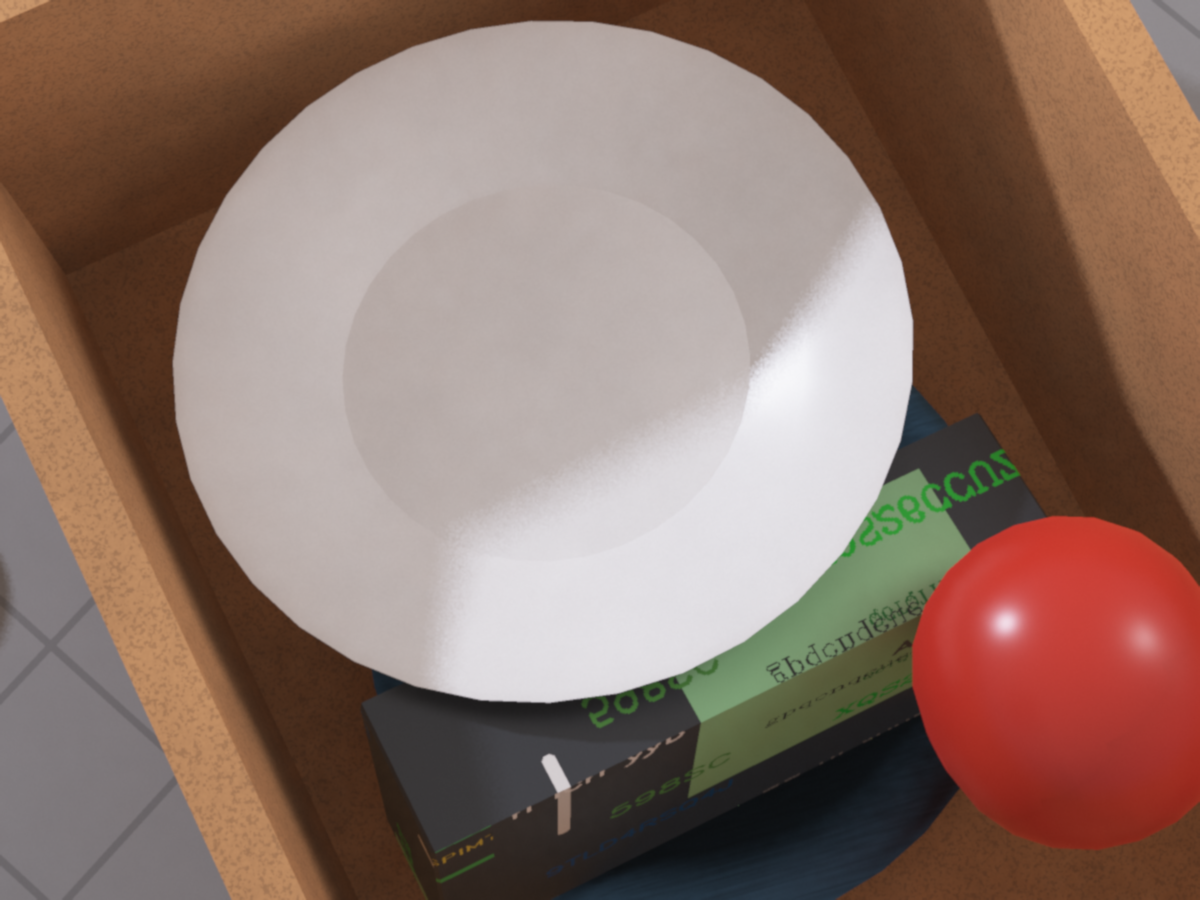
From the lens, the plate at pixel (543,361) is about 55.3cm away.
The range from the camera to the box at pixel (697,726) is 51.4cm.
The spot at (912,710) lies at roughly 60.2cm from the camera.
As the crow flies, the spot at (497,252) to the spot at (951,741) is 17.1cm.
